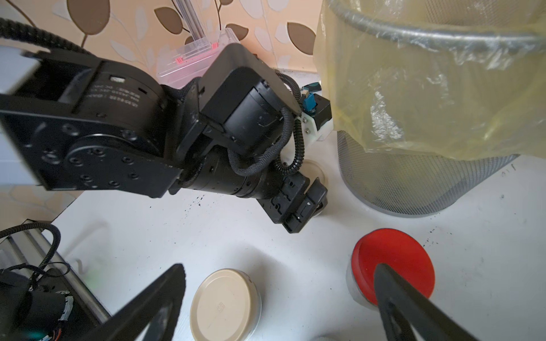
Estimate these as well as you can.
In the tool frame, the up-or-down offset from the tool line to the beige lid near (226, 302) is 0.17m down.
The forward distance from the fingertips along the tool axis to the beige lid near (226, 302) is 0.09m.
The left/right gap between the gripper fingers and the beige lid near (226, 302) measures 0.07m left.
